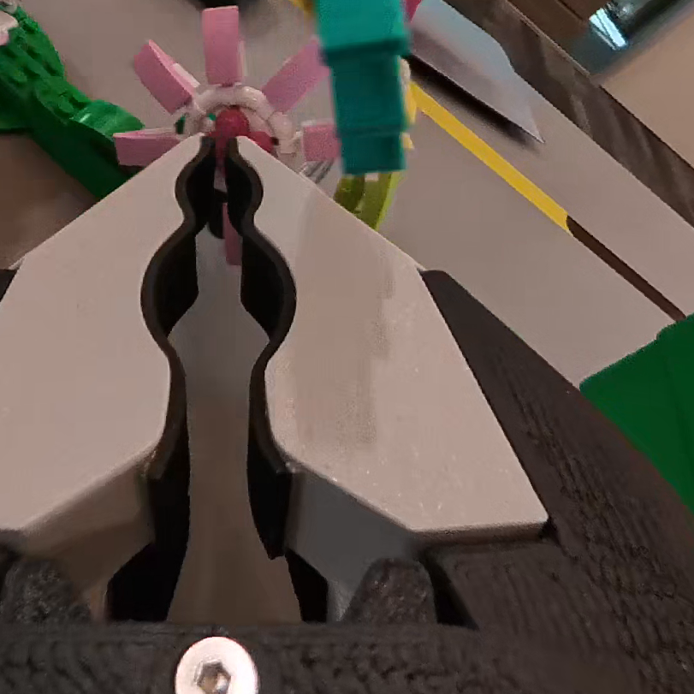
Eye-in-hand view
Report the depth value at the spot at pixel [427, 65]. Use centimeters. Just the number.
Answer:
42.5
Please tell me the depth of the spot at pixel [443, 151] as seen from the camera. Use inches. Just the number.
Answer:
14.9
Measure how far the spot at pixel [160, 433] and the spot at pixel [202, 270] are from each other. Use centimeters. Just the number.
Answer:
14.2
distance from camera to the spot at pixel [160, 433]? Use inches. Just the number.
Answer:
2.9
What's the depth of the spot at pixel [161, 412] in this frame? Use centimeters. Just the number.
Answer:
7.6
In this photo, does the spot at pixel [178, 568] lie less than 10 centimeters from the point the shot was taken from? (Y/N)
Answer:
N
